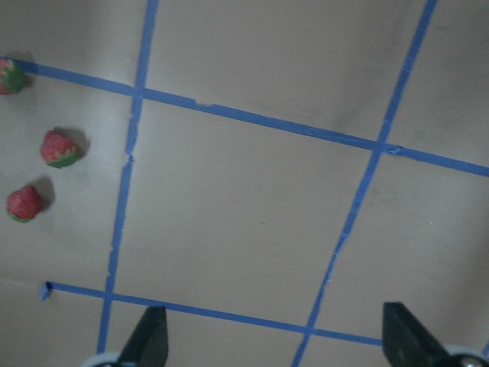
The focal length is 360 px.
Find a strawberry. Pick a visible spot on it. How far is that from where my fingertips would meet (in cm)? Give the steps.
Where the fingertips would meet: pixel (272, 312), depth ≈ 16.0 cm
Strawberry: pixel (24, 202), depth ≈ 34.3 cm
Ahead = object depth - fingertip depth = 34.3 - 16.0 = 18.3 cm
Right of the fingertips ≈ -22.6 cm
Down from the fingertips ≈ -4.0 cm
Total distance = √(ahead² + right² + down²) = √(18.3² + (-22.6)² + (-4.0)²) = 29.4 cm
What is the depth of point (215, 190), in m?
0.371
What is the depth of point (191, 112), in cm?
34.3
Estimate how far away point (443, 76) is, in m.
0.338
